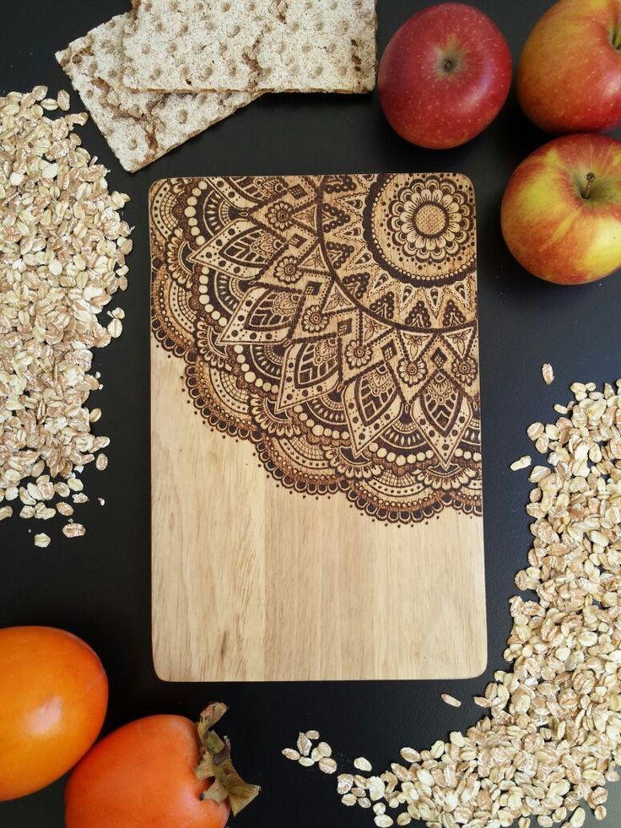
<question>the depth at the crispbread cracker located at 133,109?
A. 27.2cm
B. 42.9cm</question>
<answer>B</answer>
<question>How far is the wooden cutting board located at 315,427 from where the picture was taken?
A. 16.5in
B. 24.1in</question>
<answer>A</answer>
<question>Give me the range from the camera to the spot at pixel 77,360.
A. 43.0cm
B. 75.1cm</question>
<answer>A</answer>
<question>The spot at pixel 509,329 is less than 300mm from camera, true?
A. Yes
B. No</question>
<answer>B</answer>
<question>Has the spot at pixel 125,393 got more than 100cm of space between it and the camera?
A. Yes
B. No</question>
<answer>B</answer>
